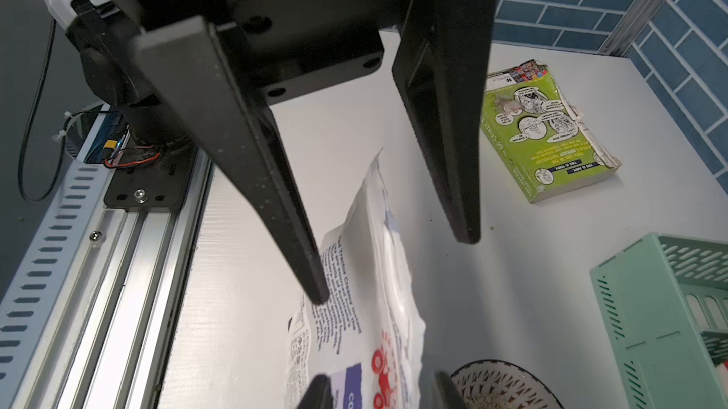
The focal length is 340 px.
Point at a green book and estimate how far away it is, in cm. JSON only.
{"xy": [556, 160], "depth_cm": 43.5}
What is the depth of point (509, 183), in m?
0.44
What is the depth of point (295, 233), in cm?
10.5
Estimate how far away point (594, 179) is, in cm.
44.6
